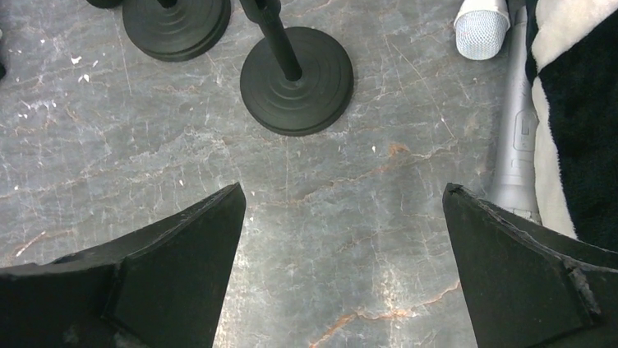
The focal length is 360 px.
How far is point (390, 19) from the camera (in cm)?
36.8
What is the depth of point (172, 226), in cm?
9.7
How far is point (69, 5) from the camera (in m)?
0.389
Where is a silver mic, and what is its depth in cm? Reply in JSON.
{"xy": [511, 193], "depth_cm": 29.2}
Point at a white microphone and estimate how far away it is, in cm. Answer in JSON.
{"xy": [482, 20], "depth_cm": 31.8}
